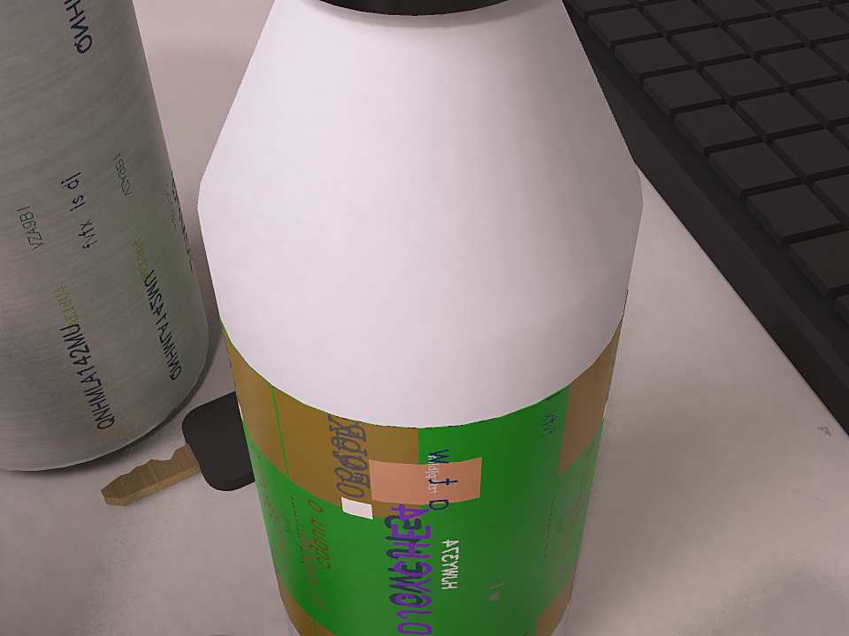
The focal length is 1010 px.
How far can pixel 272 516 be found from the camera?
0.488 feet

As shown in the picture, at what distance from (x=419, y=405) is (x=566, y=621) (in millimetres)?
95

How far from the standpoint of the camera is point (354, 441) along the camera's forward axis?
0.119 metres

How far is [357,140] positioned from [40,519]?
0.143m

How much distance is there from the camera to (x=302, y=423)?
4.76 inches

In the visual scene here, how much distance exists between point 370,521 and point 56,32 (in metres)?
0.089

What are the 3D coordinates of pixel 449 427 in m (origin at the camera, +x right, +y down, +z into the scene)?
(0.003, 0.012, 0.115)

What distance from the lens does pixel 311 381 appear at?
0.374 ft

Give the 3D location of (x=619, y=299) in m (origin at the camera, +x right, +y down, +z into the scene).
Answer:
(0.023, -0.002, 0.120)

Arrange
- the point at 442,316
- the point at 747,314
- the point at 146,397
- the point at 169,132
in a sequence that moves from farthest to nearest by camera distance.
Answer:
the point at 169,132
the point at 747,314
the point at 146,397
the point at 442,316

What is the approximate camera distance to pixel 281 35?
103 mm

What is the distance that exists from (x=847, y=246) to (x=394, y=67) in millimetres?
176

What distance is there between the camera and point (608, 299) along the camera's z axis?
0.116 m

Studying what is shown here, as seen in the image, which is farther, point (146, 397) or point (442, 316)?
point (146, 397)

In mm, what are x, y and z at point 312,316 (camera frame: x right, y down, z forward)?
(-12, 0, 107)

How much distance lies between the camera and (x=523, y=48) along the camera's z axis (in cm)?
9.9

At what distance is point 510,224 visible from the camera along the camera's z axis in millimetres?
103

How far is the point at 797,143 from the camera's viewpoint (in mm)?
267

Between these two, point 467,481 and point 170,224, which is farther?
point 170,224

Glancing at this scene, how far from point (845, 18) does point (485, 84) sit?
0.261 m

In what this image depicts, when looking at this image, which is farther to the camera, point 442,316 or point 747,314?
point 747,314

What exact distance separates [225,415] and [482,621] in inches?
3.60

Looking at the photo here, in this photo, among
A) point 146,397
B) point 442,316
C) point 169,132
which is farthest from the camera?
point 169,132
